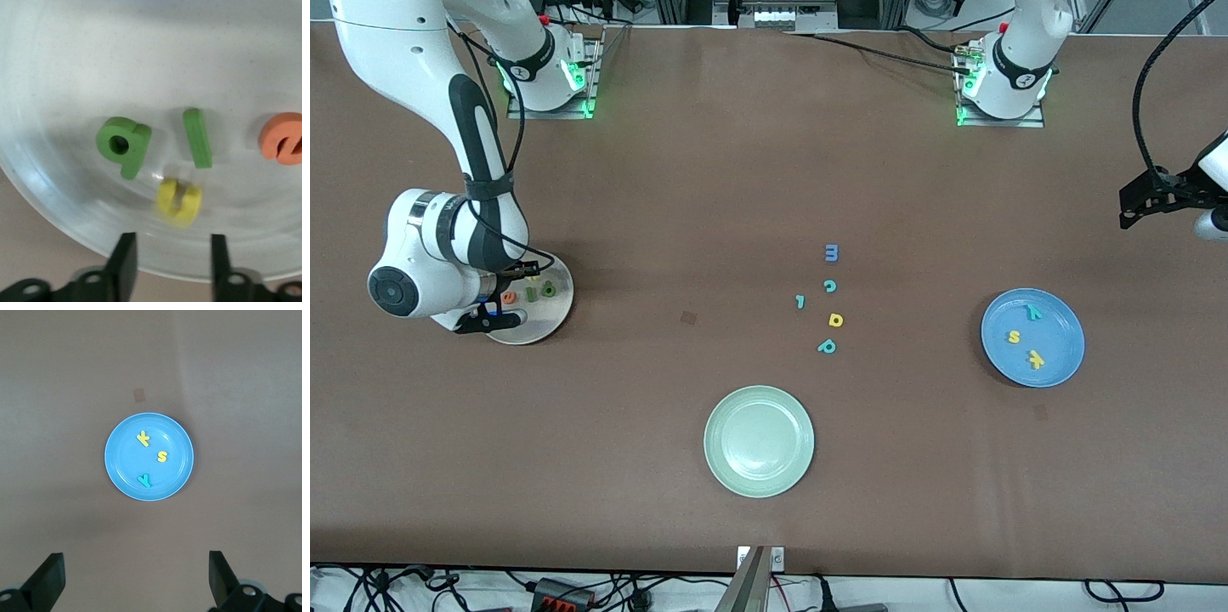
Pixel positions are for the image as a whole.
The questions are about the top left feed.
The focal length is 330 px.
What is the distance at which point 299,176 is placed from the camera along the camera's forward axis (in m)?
0.16

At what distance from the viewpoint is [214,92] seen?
14.6 cm

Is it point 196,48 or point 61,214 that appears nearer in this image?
point 196,48

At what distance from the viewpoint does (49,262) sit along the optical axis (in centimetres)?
26.5

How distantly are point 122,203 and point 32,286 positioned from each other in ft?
0.27

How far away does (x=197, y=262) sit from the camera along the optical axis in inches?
7.94

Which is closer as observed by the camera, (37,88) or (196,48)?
(196,48)

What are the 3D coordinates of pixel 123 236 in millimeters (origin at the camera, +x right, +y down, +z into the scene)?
(-12, 40, 158)

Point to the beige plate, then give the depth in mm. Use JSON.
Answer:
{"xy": [203, 19], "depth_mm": 128}

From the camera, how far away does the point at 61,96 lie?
162mm

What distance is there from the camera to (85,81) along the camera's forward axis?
0.16 meters

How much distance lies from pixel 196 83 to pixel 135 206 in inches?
3.31

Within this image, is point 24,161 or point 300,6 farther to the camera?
point 24,161

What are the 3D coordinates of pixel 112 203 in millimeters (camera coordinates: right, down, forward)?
(-22, 30, 196)

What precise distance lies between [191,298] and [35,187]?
15.2 cm

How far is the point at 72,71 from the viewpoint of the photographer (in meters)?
0.15

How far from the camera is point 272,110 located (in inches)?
5.71
